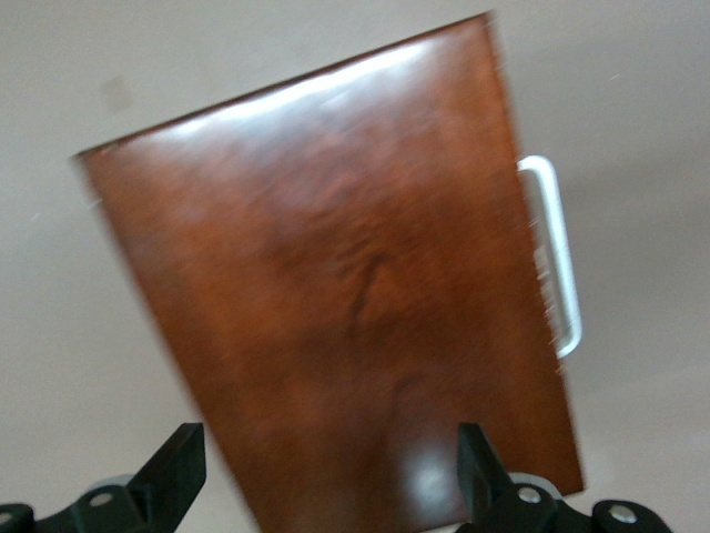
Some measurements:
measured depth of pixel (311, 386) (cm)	29.8
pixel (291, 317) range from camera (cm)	28.4
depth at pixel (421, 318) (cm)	28.4
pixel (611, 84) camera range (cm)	43.6
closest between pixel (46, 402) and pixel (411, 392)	pixel (411, 392)
